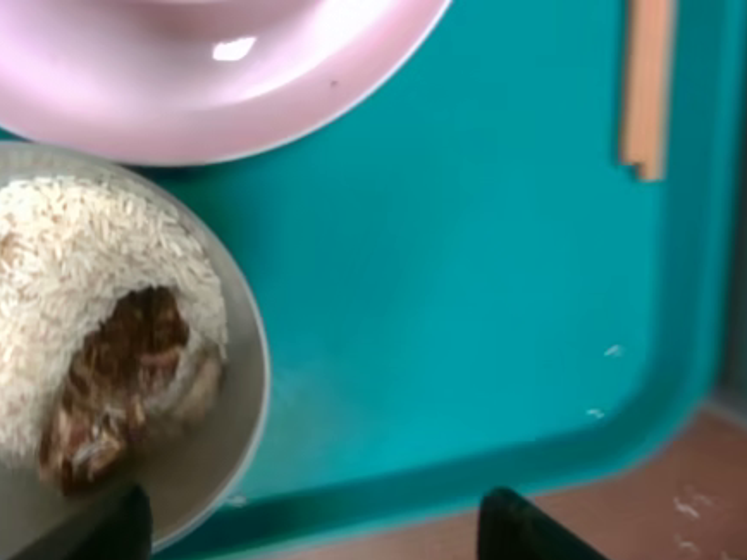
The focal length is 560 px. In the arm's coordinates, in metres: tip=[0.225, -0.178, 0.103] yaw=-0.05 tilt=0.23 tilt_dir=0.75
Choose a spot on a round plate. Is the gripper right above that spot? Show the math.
Round plate: pixel (164, 83)
Spot straight below the gripper: (266, 319)
Error right in the image ≈ -0.029 m
Error up in the image ≈ 0.077 m
Image right, in the arm's axes = (cos(yaw), sin(yaw)) = (cos(-0.05), sin(-0.05)) = (0.999, -0.050)
Image up, in the arm's axes = (-sin(yaw), cos(yaw)) = (0.050, 0.999)
Move = error right · image right + error up · image up = -0.029 · (0.999, -0.050) + 0.077 · (0.050, 0.999) = (-0.025, 0.078) m
Target = tip + move = (0.225, -0.178) + (-0.025, 0.078) = (0.200, -0.100) m
Distance to move = √((-0.025)² + 0.078²) = 0.082 m
Lined up (within 0.02 m)? 0.082 ≥ 0.02, so no
